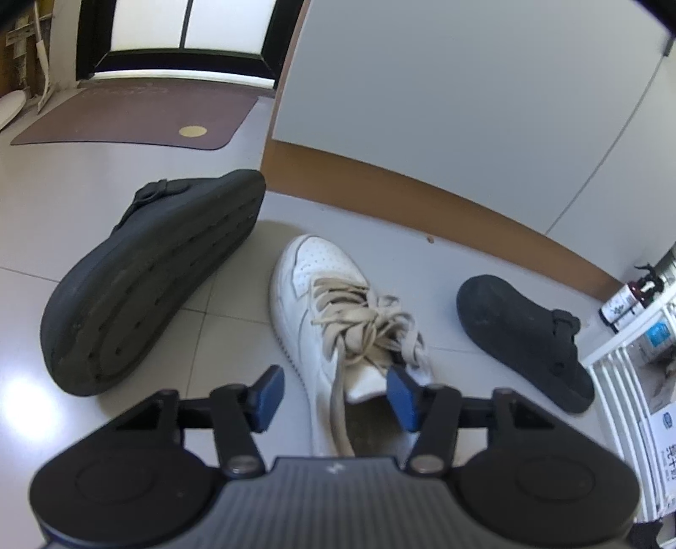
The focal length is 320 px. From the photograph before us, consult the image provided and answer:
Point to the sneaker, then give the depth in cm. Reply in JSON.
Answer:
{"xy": [321, 292], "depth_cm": 21.4}

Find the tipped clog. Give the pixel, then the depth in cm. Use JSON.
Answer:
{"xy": [148, 287], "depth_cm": 19.8}

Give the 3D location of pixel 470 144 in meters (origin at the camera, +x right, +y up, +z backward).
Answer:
(0.180, 0.205, -0.353)

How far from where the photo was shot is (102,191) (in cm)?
34.0

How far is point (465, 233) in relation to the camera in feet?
1.609

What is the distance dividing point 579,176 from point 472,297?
29.9 centimetres

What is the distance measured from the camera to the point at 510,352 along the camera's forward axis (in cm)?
35.5

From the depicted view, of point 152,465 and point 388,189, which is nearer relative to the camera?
point 152,465

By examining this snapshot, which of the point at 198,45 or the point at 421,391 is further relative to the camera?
the point at 198,45

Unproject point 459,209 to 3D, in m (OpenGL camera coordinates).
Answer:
(0.196, 0.140, -0.450)

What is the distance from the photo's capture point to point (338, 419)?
0.585 feet

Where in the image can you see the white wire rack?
(625, 372)

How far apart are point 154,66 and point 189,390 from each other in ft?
2.997

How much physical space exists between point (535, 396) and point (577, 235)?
1.105 ft

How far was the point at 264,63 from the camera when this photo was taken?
25.71 inches

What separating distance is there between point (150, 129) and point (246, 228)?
38.7cm

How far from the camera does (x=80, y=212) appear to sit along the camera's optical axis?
1.006 ft

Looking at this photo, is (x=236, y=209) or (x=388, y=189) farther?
(x=388, y=189)

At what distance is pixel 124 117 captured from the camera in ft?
1.562

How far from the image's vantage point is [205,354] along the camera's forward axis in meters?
0.266
